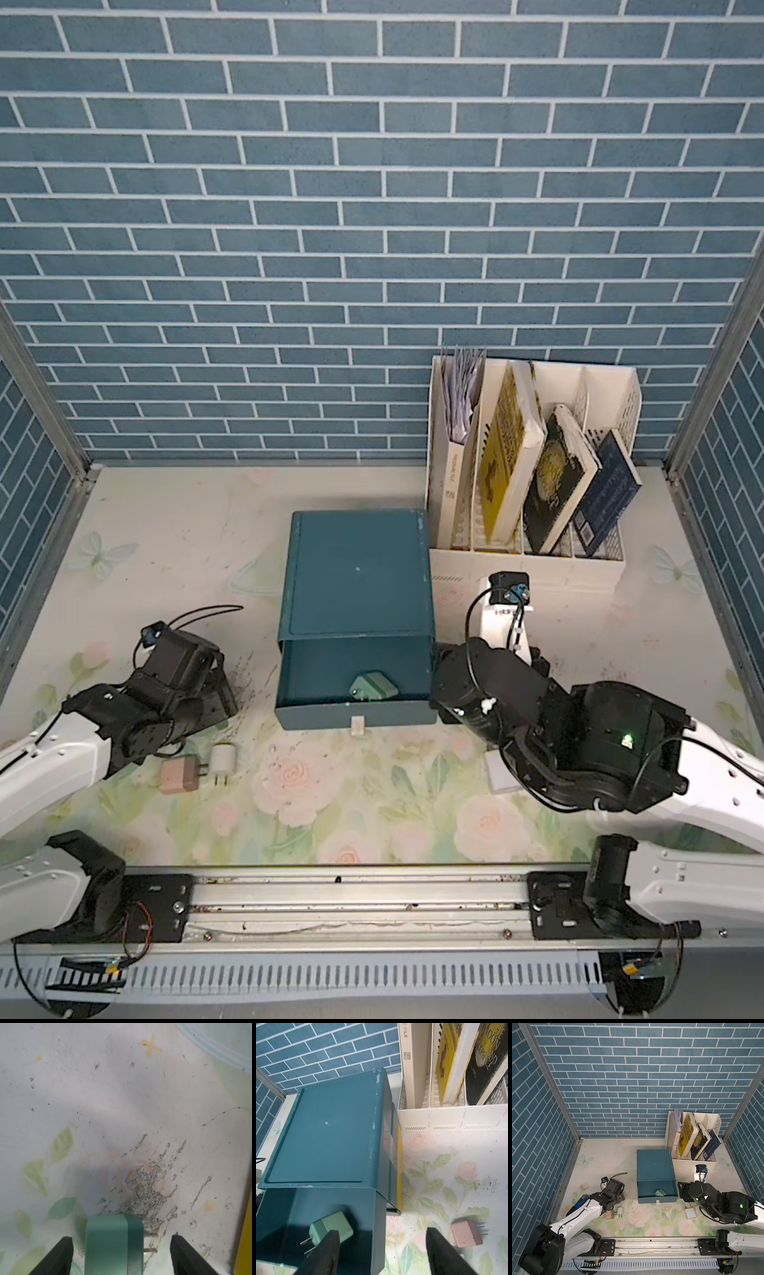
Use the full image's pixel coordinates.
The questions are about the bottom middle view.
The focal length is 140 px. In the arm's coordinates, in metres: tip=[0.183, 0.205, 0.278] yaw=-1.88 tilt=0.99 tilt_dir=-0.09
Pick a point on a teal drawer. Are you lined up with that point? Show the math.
Teal drawer: at (328, 1132)
Where the gripper would land if it went straight down: (414, 1235)
Error right in the image ≈ -0.100 m
Error up in the image ≈ 0.131 m
Image right, in the arm's axes = (cos(yaw), sin(yaw)) = (cos(-1.88), sin(-1.88)) = (-0.304, -0.953)
Image up, in the arm's axes = (-sin(yaw), cos(yaw)) = (0.953, -0.304)
Move = error right * image right + error up * image up = -0.100 * (-0.304, -0.953) + 0.131 * (0.953, -0.304) = (0.155, 0.055) m
Target = tip + move = (0.183, 0.205) + (0.155, 0.055) = (0.338, 0.260) m
Distance to move = sqrt(0.155^2 + 0.055^2) = 0.164 m
Lined up (within 0.02 m)? 0.164 >= 0.02, so no
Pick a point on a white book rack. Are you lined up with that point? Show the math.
White book rack: at (459, 1119)
Where the gripper would land if it went straight down: (414, 1235)
Error right in the image ≈ 0.141 m
Error up in the image ≈ 0.245 m
Image right, in the arm's axes = (cos(yaw), sin(yaw)) = (cos(-1.88), sin(-1.88)) = (-0.304, -0.953)
Image up, in the arm's axes = (-sin(yaw), cos(yaw)) = (0.953, -0.304)
Move = error right * image right + error up * image up = 0.141 * (-0.304, -0.953) + 0.245 * (0.953, -0.304) = (0.191, -0.209) m
Target = tip + move = (0.183, 0.205) + (0.191, -0.209) = (0.374, -0.004) m
Distance to move = sqrt(0.191^2 + (-0.209)^2) = 0.283 m
Lined up (within 0.02 m)? 0.283 >= 0.02, so no
